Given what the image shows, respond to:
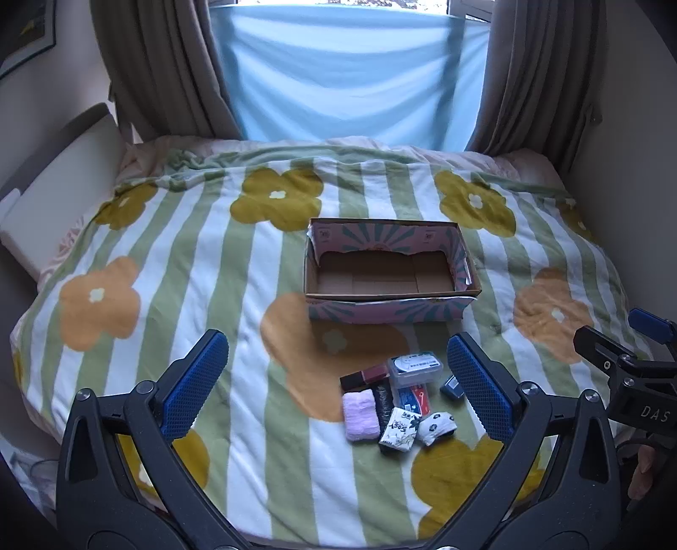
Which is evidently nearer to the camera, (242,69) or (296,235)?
(296,235)

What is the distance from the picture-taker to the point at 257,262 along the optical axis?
55.2 cm

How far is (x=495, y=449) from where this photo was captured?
0.963 feet

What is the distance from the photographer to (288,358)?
1.425 ft

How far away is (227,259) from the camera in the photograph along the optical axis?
1.809ft

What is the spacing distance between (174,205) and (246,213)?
11.31 inches

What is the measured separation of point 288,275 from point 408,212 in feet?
1.136

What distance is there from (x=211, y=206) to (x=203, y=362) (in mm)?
681

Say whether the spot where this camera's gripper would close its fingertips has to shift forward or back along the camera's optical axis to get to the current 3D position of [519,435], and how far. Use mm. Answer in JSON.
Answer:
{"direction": "back", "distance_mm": 85}

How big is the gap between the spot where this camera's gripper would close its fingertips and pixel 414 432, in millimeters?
309

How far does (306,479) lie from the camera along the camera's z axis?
28.3cm

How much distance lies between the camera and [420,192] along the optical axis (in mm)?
710

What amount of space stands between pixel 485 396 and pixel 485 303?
1.716 feet

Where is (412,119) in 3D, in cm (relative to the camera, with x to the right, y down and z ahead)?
(32.7, -61.9, 100.8)

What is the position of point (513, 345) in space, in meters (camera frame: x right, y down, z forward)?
(0.375, 0.184, 0.450)

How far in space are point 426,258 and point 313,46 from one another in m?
0.894

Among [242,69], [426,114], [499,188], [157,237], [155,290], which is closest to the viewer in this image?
[155,290]

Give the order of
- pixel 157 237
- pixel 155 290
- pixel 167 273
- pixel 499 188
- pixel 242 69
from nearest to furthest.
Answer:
pixel 155 290 → pixel 167 273 → pixel 157 237 → pixel 499 188 → pixel 242 69

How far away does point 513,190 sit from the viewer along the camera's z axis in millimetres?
743

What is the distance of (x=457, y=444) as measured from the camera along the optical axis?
0.315m

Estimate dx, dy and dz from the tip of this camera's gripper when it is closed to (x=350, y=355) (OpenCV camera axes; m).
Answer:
(0.022, 0.138, 0.318)

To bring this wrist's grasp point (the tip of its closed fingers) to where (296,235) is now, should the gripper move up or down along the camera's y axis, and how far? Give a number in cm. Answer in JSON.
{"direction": "up", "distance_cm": 9.2}

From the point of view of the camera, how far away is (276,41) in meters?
0.728

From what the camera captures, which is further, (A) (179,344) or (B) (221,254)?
(B) (221,254)

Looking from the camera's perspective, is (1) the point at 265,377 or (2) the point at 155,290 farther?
(2) the point at 155,290

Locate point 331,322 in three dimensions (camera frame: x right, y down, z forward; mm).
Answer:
(-14, 120, 492)

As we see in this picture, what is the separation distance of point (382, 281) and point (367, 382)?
221mm
